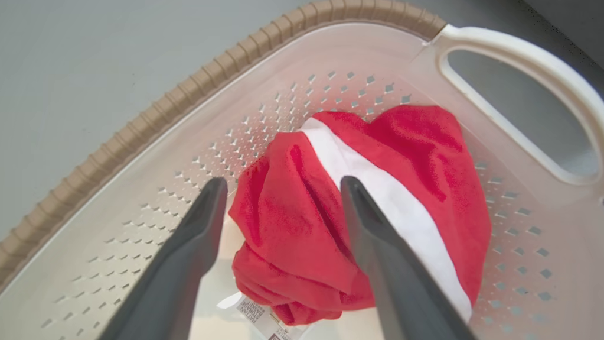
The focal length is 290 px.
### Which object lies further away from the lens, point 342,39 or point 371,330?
The more distant is point 371,330.

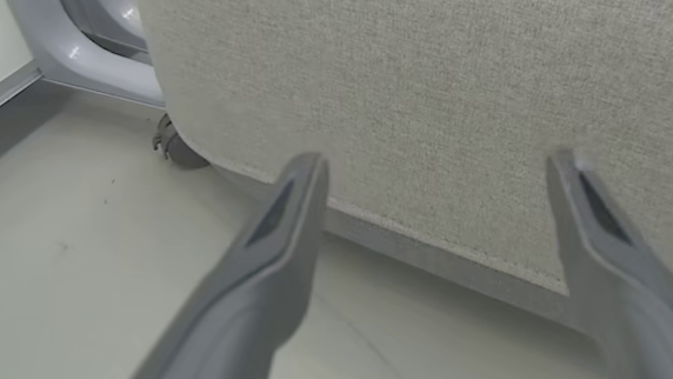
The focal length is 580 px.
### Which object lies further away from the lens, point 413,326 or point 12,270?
The more distant is point 12,270.

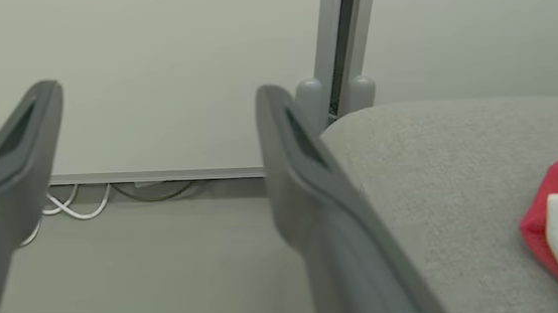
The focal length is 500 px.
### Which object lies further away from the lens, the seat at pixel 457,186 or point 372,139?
The more distant is point 372,139.

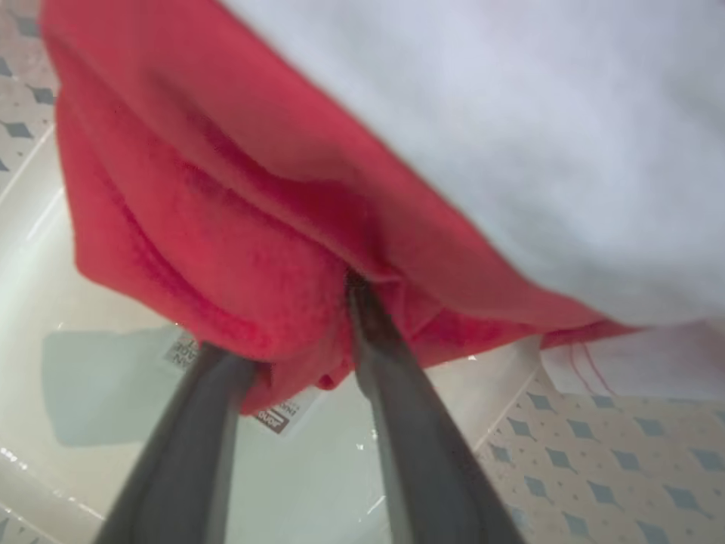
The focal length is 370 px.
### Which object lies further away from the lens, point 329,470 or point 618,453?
The more distant is point 329,470.

